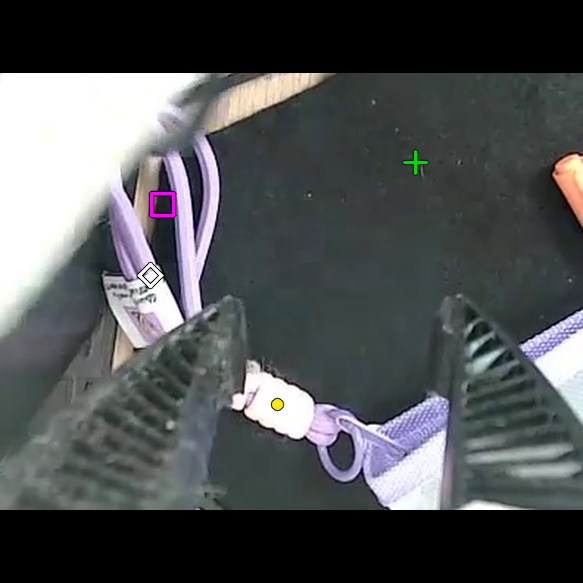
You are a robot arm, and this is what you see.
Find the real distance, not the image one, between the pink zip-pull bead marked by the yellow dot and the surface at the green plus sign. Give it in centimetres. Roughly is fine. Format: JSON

{"estimate_cm": 9}

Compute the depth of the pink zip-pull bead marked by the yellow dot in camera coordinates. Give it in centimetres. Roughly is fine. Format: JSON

{"estimate_cm": 22}

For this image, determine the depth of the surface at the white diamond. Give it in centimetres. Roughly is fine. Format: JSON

{"estimate_cm": 20}

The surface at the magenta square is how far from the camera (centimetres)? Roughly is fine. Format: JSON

{"estimate_cm": 21}

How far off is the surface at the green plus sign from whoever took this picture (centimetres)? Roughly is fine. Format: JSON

{"estimate_cm": 22}

